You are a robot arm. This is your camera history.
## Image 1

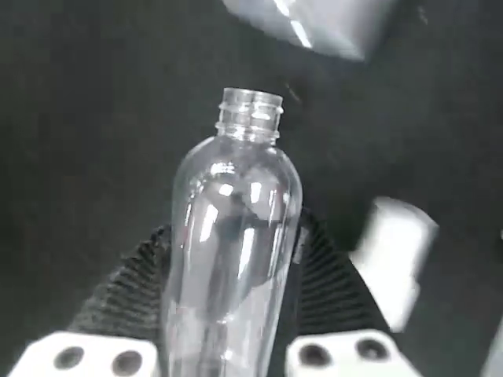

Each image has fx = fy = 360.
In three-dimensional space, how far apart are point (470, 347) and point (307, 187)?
10.0 cm
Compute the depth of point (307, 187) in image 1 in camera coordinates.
12.6 cm
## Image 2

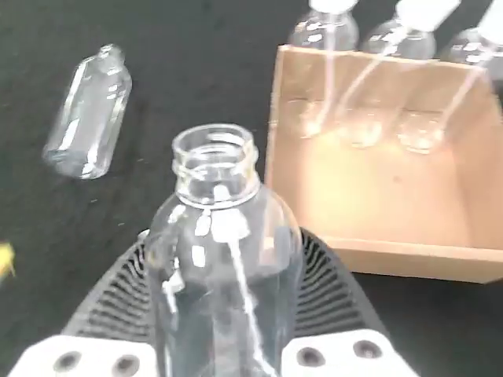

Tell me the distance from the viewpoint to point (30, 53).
31.2 cm
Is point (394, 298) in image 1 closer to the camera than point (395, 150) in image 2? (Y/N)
Y
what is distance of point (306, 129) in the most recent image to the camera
28.8 cm
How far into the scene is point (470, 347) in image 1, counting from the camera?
14.8 cm
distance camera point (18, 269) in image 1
14.8 cm
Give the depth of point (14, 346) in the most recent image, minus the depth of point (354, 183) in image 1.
9.3 cm
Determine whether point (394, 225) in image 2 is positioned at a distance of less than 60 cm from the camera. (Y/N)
Y
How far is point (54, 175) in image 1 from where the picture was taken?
12.9 cm
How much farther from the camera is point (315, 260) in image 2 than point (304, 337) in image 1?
2.4 cm
